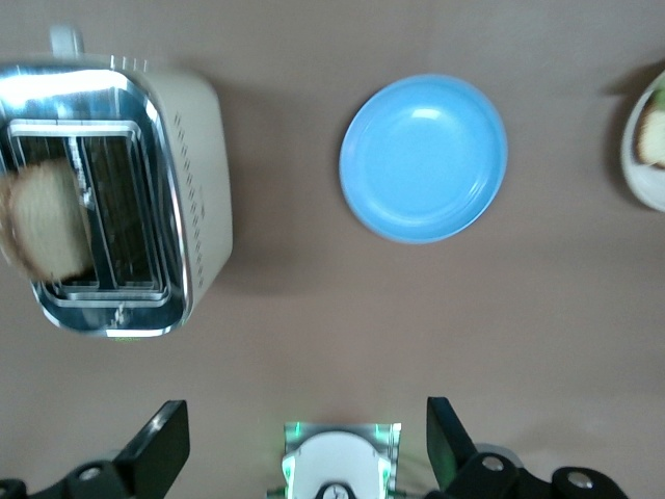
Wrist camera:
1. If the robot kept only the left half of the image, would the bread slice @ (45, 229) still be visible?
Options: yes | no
yes
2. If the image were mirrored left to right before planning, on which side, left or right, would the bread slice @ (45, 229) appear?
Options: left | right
right
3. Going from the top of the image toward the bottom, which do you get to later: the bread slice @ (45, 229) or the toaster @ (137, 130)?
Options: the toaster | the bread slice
the bread slice
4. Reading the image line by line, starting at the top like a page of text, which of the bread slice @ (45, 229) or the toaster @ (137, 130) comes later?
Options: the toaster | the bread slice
the bread slice
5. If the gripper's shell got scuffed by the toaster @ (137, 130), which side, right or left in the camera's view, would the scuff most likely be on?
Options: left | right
left
